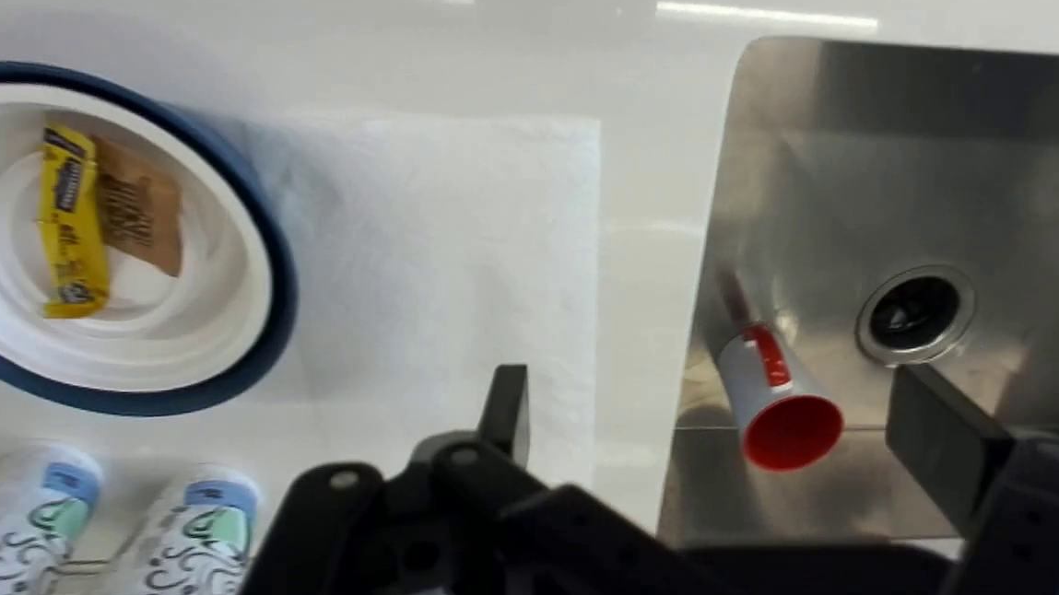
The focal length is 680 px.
Which is the more distant of the brown packet seen at (139, 208) and the paper sheet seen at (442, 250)?
paper sheet

Determine whether the yellow packet seen at (74, 229) is narrower than 1 cm. (Y/N)
N

Looking at this photo, what's the depth of the yellow packet seen at (74, 229), in centimetres? Number only.
32.2

Measure the yellow packet seen at (74, 229) for me, longest side. (in centimetres) Number only.
9.5

